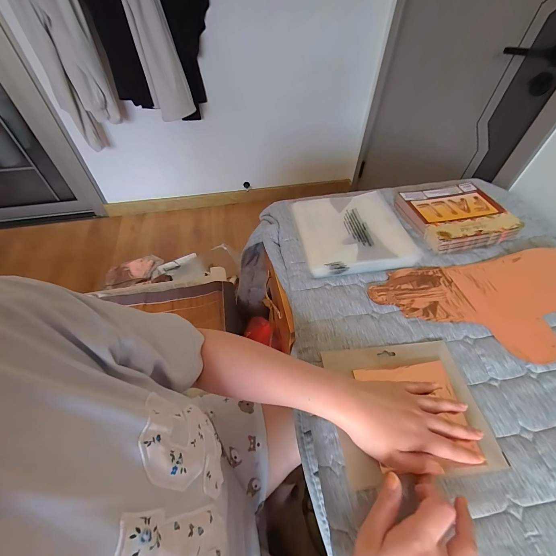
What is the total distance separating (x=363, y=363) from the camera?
0.402 m

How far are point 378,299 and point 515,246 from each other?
0.347 meters

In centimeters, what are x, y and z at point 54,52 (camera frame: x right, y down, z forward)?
(-74.1, -74.9, 90.0)

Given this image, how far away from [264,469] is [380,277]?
0.413 m

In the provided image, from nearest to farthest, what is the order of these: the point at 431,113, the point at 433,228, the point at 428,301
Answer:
the point at 428,301, the point at 433,228, the point at 431,113

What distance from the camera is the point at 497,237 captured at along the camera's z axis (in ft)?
1.824

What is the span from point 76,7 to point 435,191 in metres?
1.096

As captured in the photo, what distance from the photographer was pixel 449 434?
323 millimetres

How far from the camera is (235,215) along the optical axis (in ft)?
5.510

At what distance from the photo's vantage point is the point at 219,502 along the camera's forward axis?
0.893 feet

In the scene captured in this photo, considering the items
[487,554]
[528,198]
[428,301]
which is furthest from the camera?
[528,198]

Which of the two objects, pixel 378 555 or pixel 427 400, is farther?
pixel 427 400

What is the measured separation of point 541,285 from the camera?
0.503m

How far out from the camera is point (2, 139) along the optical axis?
1643mm

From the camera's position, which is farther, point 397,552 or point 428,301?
point 428,301

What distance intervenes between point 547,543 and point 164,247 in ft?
5.768

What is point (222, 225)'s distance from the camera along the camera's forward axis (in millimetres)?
1666

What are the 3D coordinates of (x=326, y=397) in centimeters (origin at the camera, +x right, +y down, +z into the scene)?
(5.8, 14.4, 32.8)

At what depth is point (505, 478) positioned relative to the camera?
1.039 feet

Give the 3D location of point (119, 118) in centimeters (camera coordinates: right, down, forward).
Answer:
(-66.2, -66.7, 113.2)

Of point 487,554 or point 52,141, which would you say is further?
point 52,141

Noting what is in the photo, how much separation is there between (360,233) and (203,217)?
1304 mm

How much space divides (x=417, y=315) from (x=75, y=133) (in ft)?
4.900
